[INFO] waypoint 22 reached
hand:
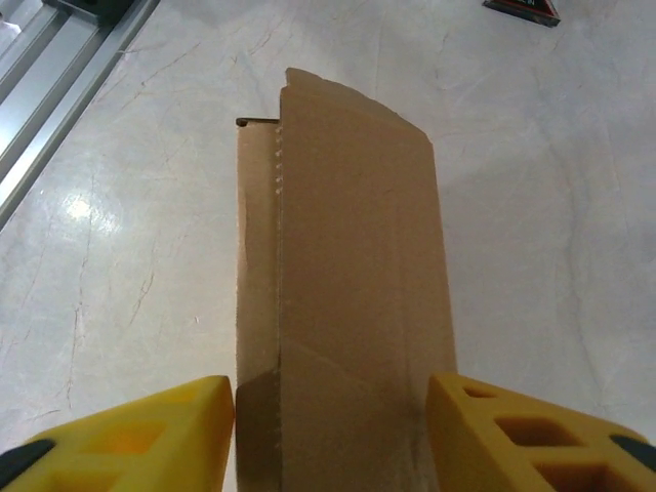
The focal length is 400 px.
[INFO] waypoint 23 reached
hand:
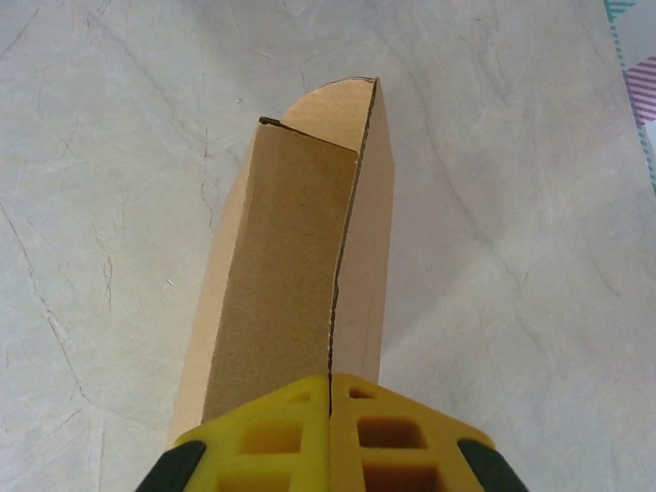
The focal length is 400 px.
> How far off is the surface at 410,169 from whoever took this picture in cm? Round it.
36 centimeters
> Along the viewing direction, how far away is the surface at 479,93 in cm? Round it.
42 centimeters
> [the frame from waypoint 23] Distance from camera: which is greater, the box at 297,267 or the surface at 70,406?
the surface at 70,406
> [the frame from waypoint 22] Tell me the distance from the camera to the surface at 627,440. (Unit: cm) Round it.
6 centimeters
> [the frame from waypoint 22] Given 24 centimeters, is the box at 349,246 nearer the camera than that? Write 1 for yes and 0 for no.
1
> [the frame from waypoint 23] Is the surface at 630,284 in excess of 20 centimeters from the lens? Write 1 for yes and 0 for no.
1
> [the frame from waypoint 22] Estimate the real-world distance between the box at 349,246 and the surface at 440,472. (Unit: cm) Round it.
5 centimeters
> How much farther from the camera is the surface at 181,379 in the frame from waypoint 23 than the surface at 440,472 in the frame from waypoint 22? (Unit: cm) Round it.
14 centimeters
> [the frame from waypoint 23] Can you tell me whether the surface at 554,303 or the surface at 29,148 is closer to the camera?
the surface at 29,148
